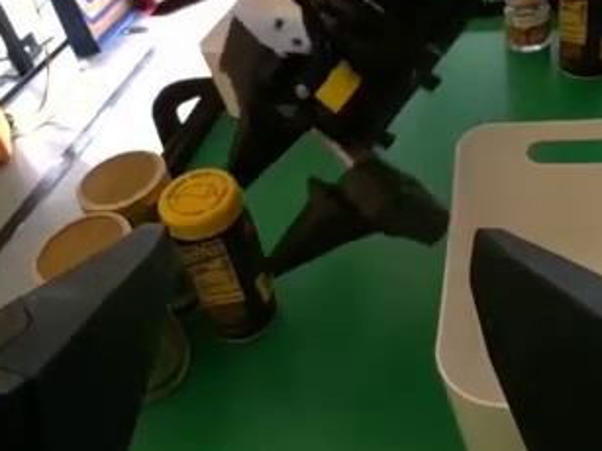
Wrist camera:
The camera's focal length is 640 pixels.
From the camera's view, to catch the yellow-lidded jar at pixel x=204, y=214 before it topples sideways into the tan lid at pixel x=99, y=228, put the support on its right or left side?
Left.
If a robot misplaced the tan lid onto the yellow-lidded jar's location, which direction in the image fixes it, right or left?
Left.
